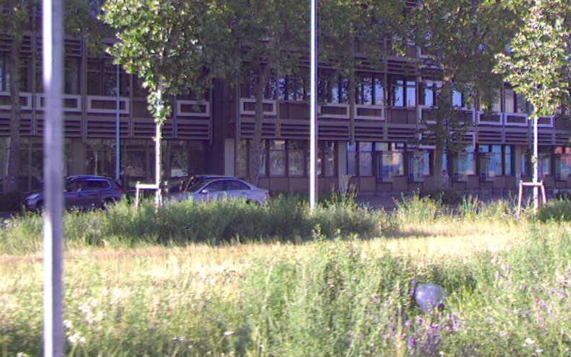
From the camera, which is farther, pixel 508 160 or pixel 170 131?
pixel 508 160

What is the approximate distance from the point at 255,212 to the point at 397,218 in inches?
136

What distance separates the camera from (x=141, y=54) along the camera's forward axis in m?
14.4

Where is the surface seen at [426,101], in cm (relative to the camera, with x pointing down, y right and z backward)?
(-469, 898, -4533)

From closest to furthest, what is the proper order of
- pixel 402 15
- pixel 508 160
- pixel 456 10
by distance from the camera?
pixel 456 10, pixel 402 15, pixel 508 160

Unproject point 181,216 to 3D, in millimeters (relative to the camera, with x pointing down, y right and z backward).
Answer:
(674, -1915, -13251)

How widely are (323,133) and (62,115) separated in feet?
47.5

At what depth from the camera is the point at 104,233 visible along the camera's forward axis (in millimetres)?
11875

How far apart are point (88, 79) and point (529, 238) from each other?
131 feet

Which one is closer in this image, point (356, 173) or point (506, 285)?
point (506, 285)

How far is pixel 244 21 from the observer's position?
33.6 m

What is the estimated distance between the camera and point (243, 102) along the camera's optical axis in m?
40.2

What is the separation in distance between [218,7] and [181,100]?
13.1 m

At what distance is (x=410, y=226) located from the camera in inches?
570

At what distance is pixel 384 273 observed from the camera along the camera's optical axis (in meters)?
6.43

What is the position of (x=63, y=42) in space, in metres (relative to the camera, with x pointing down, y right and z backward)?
(-5.80, -9.84, -31.62)

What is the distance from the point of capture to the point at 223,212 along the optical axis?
13.2 metres

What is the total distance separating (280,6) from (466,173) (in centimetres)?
2415

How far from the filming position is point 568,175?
53.6 m

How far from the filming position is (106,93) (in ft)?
124

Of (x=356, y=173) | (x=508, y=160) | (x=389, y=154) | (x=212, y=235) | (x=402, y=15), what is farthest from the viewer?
(x=508, y=160)

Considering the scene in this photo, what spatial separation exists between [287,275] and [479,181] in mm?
45476

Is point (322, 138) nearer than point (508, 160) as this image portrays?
Yes
